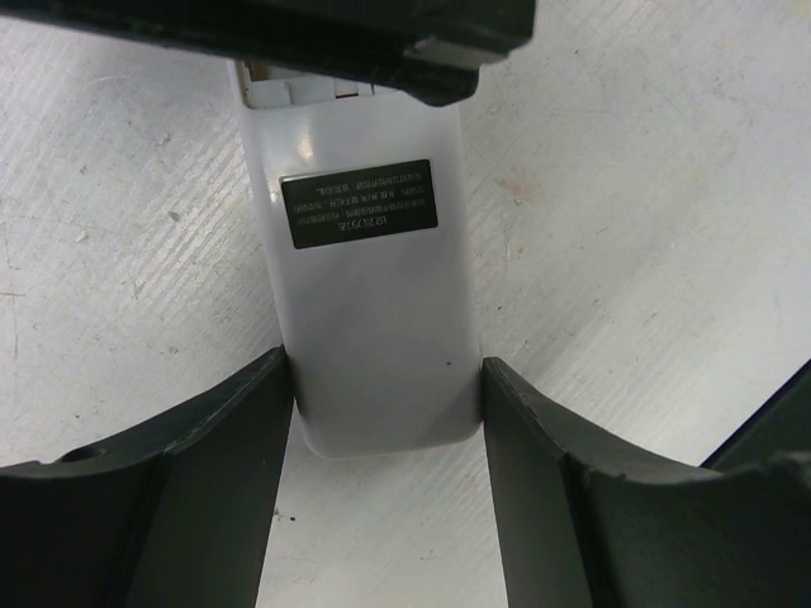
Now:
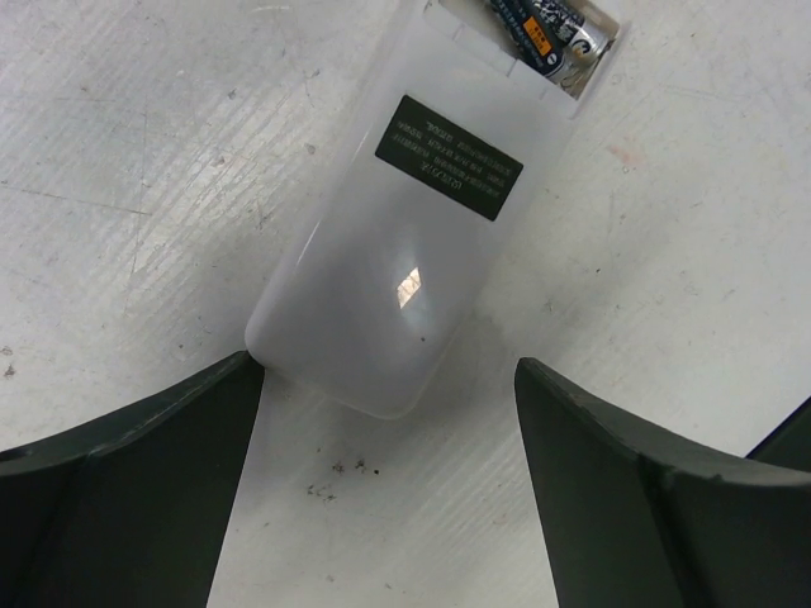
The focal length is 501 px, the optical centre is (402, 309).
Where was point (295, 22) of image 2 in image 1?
[136, 89]
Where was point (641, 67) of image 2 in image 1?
[522, 92]
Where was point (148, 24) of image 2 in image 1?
out of view
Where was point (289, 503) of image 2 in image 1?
hidden
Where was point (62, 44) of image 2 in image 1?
out of view
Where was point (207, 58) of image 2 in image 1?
[51, 137]
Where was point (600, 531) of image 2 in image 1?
on the gripper
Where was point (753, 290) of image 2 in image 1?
[677, 312]
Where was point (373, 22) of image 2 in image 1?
[218, 79]
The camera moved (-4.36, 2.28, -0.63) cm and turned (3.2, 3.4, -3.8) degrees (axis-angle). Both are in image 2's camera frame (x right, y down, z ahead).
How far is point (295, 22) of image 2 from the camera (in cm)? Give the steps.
In image 1: (136, 89)
Lens distortion: small
With the camera's turn undone = (136, 89) rotated by (-3.2, -3.4, 3.8) degrees = (118, 97)
Shift in x = 118 - 295 = -177 px
Pixels from centre = 118 - 402 = -284 px
Depth = (focal length * move right - pixels from centre * move ahead) / shift = (501 * (-4.36) - (-284) * (-0.63)) / (-177) = (-2184.36 - 178.92) / (-177) = -2363.28 / (-177) = 13.4 cm
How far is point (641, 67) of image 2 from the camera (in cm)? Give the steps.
In image 1: (522, 92)
Lens distortion: small
With the camera's turn undone = (522, 92) rotated by (-3.2, -3.4, 3.8) degrees = (501, 134)
Shift in x = 501 - 641 = -140 px
Pixels from centre = 501 - 402 = 99 px
Depth = (focal length * move right - pixels from centre * move ahead) / shift = (501 * (-4.36) - 99 * (-0.63)) / (-140) = (-2184.36 - (-62.37)) / (-140) = -2121.99 / (-140) = 15.2 cm
